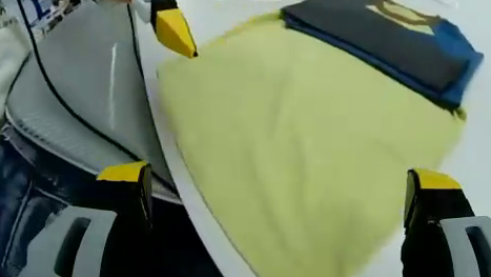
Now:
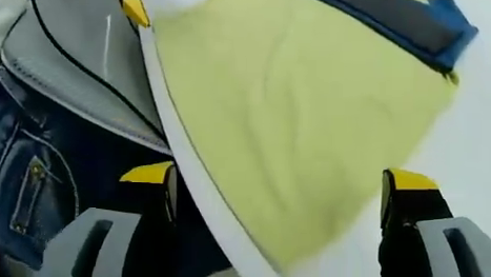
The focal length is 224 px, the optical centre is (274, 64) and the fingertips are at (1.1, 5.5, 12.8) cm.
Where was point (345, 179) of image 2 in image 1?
[355, 223]
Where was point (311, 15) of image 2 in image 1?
[315, 57]
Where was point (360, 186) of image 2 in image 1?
[371, 228]
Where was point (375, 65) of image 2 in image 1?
[382, 109]
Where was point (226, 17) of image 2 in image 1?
[229, 63]
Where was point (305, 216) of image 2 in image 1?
[315, 259]
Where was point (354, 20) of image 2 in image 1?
[359, 61]
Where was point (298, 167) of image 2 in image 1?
[306, 214]
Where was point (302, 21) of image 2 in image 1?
[306, 64]
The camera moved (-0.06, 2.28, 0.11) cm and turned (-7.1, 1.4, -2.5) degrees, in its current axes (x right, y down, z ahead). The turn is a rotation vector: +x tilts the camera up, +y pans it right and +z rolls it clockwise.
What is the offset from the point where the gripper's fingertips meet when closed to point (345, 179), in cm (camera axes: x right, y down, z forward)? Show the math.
In image 1: (355, 223)
Lens distortion: too large to triangulate
Depth by eye ≈ 14.0 cm
Right of the camera ≈ 5.1 cm
Down from the camera ≈ 8.3 cm
From the fingertips = (right, down, depth) − fingertips = (5.1, 8.3, 14.0) − (1.1, 5.5, 12.8) = (4.0, 2.8, 1.2) cm
Between the fingers? no
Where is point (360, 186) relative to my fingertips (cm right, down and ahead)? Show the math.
In image 1: (371, 228)
Lens distortion: too large to triangulate
Depth by eye ≈ 13.4 cm
Right of the camera ≈ 6.1 cm
Down from the camera ≈ 8.8 cm
From the fingertips = (right, down, depth) − fingertips = (6.1, 8.8, 13.4) − (1.1, 5.5, 12.8) = (5.0, 3.3, 0.6) cm
Between the fingers? no
